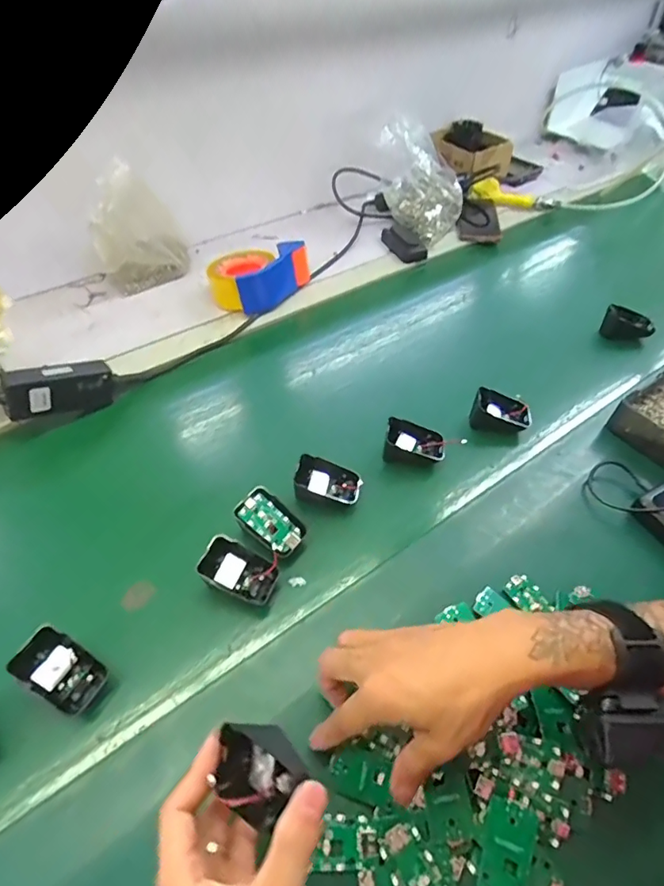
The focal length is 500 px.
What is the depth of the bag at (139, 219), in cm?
75.5
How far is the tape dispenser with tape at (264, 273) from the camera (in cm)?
76.8
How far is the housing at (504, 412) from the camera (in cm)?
60.0
